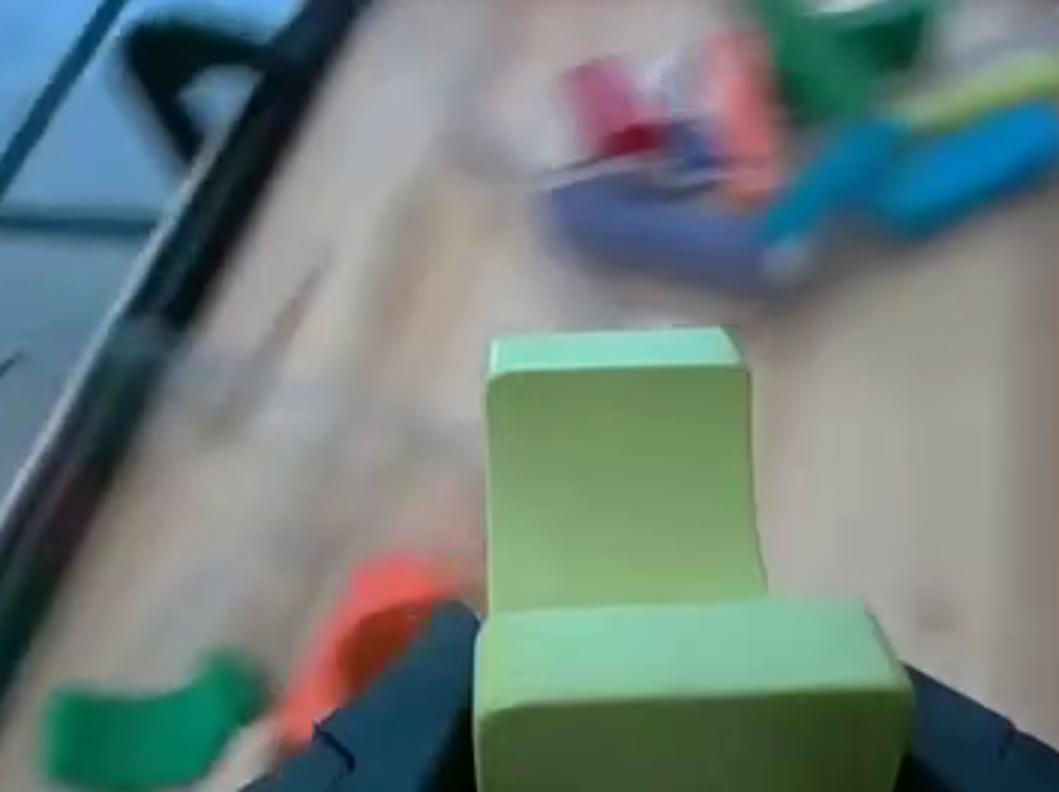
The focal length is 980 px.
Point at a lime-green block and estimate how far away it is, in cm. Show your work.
Location: (691, 724)
Opposite edges: (481, 790), (897, 767)
Size in pixels = √((897 - 481)² + (790 - 767)²) = 417 px
True size ≈ 3.1 cm
Distance from the camera = focal length × true size / size in pixels = 980 × 3.1 / 417 = 7.3 cm
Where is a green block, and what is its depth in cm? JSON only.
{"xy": [823, 70], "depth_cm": 36.2}
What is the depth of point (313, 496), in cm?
36.1
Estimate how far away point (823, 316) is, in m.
0.355
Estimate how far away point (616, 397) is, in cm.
9.4
